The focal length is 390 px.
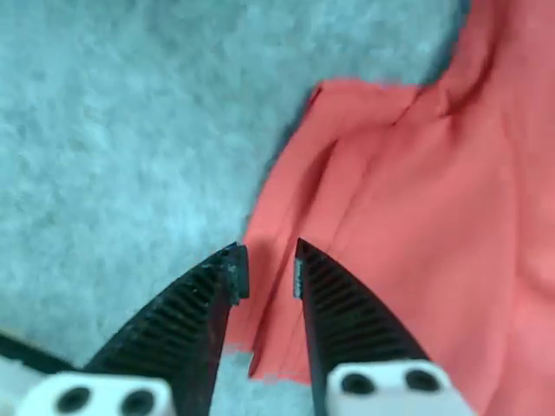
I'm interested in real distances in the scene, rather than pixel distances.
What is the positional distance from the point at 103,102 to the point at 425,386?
111 mm

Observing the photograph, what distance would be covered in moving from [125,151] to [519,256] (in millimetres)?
135

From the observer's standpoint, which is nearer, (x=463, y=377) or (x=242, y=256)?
(x=242, y=256)

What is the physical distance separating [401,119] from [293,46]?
0.128 ft

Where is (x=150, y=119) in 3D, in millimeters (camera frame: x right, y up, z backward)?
(-37, 26, -120)

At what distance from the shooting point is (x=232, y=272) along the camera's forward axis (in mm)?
121

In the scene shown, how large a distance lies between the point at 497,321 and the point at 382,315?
0.240 feet

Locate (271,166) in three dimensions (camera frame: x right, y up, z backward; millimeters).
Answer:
(0, 12, -129)

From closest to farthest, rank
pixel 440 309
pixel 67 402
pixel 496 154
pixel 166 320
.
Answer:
1. pixel 67 402
2. pixel 166 320
3. pixel 496 154
4. pixel 440 309

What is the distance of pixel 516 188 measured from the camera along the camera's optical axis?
12.4cm

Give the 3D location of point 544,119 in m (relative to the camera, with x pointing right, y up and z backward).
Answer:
(0.079, 0.025, -0.115)

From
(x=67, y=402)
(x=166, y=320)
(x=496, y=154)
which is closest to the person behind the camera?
(x=67, y=402)

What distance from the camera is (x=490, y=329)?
5.64 inches

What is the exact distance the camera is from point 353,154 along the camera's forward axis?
0.123 metres

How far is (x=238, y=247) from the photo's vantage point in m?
0.127

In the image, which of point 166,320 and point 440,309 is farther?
point 440,309

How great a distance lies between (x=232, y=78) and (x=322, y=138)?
33mm

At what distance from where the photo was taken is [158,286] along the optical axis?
0.495ft

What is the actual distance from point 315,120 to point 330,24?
0.027m

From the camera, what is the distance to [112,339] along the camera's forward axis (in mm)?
89

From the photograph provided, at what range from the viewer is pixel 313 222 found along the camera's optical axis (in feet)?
0.431

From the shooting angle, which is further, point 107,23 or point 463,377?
point 463,377

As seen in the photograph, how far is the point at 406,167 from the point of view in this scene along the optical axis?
123 mm
